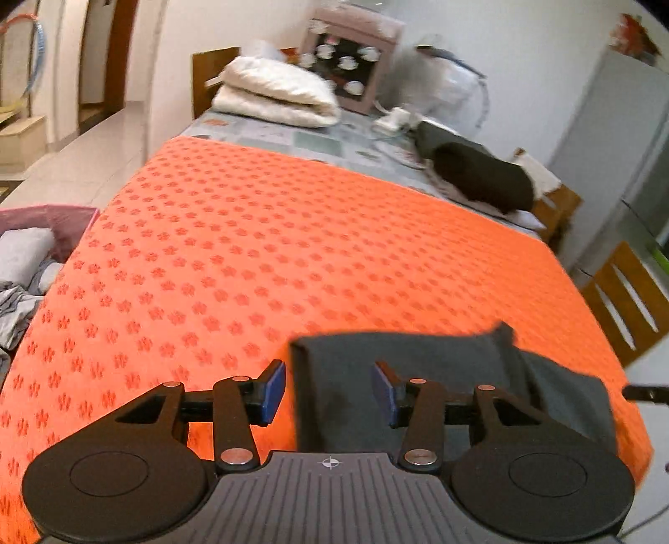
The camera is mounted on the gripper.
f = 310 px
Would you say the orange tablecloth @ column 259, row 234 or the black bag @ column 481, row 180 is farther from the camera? the black bag
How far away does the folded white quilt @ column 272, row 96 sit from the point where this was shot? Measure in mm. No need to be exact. roughly 535 millimeters
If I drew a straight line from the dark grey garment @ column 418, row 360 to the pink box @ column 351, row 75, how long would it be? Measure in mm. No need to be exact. roughly 910 millimeters
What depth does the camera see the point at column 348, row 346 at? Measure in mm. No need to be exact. roughly 224 millimeters
